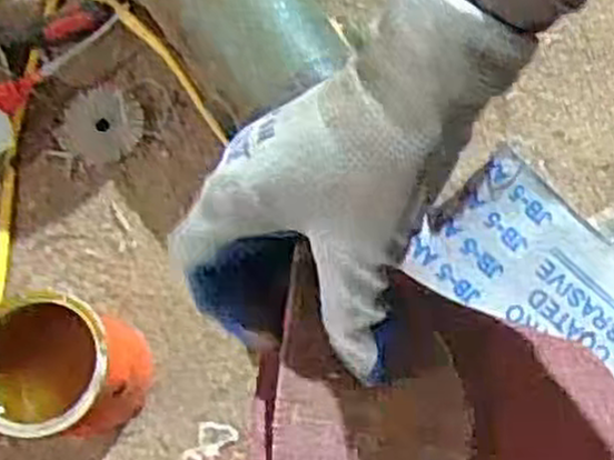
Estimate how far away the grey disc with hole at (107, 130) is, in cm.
56.2
